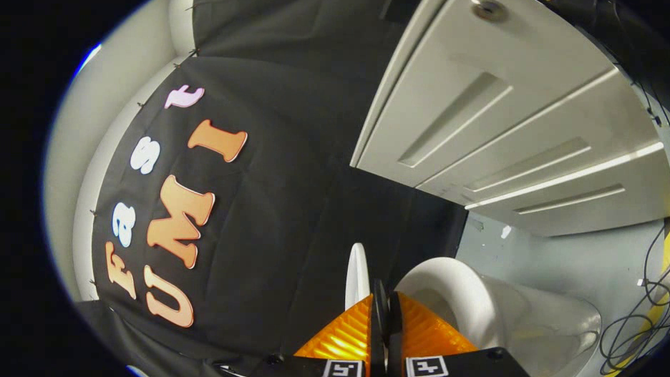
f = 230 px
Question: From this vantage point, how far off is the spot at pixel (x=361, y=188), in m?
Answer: Approximately 1.011 m.

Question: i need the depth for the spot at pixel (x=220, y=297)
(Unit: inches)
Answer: Approximately 34.0 in.

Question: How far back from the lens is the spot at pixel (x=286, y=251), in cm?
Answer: Looks like 92.9 cm.

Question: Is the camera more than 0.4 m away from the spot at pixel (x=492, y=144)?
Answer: No

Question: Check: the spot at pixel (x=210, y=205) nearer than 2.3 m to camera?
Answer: Yes

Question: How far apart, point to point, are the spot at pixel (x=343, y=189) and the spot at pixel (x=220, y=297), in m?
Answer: Around 0.805 m.

